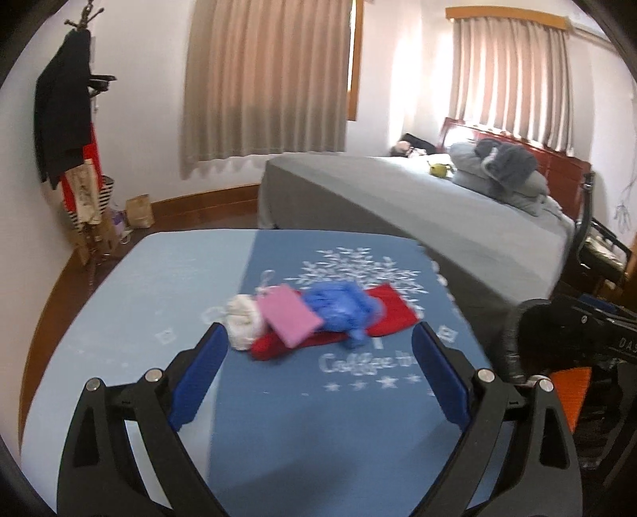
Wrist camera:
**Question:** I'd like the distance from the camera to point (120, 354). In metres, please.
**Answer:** roughly 0.20 metres

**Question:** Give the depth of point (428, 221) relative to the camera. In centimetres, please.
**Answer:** roughly 73 centimetres

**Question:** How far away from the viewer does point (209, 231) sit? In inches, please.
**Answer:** roughly 18 inches

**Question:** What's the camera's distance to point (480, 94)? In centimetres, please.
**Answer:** roughly 171 centimetres

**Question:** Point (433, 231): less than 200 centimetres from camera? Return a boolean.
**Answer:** true

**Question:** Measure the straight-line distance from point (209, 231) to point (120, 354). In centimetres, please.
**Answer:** roughly 31 centimetres

